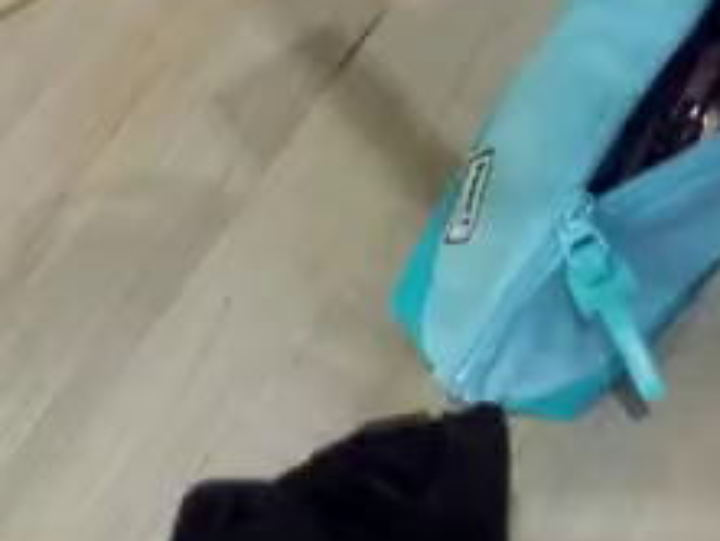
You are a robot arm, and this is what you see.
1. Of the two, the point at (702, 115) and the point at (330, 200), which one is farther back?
point at (330, 200)
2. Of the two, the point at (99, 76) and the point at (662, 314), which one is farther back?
point at (99, 76)
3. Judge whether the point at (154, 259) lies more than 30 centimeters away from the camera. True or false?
true
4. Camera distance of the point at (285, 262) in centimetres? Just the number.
43.8
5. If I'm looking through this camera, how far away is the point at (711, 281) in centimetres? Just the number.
41.3
